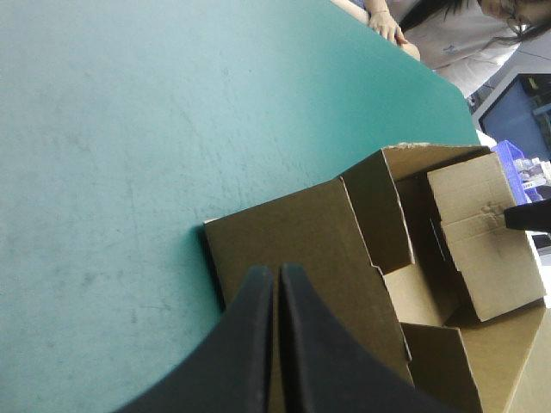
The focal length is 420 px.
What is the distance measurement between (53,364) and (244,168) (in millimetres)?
199

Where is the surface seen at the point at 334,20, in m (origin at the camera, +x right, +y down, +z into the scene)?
(0.088, -0.233, 0.604)

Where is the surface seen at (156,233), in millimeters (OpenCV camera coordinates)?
(-75, 31, 274)

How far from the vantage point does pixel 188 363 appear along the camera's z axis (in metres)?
0.072

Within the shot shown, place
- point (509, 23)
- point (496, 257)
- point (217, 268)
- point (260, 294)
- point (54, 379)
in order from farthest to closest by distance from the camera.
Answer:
1. point (509, 23)
2. point (496, 257)
3. point (217, 268)
4. point (54, 379)
5. point (260, 294)

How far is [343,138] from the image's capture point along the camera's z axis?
50.0 centimetres

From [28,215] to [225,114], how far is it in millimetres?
183

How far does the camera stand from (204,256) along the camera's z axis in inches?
11.62

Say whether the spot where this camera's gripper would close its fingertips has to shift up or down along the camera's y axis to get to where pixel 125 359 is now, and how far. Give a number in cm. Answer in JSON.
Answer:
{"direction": "down", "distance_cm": 6.3}

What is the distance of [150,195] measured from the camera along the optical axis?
0.282 m

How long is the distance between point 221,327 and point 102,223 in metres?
0.190

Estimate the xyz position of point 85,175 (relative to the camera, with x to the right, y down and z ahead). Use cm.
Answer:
(-11.1, -0.6, 25.5)

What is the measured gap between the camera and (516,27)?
1118mm

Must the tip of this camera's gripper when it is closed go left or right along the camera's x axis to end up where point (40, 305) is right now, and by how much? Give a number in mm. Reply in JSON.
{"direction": "left", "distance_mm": 116}

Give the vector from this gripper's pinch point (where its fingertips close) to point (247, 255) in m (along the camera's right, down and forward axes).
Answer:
(-0.017, 0.013, 0.148)

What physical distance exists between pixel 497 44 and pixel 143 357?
125.9cm

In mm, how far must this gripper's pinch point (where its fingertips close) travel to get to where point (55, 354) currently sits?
149

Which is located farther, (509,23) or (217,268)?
(509,23)

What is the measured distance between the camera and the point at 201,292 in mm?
282

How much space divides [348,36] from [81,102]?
0.447 m

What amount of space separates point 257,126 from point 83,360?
23.9cm

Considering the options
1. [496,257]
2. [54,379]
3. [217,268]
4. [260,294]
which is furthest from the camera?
[496,257]

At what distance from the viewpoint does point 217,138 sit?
0.347 meters

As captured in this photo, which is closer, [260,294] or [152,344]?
[260,294]

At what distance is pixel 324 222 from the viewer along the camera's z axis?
0.797 ft

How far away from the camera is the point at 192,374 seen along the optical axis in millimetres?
68
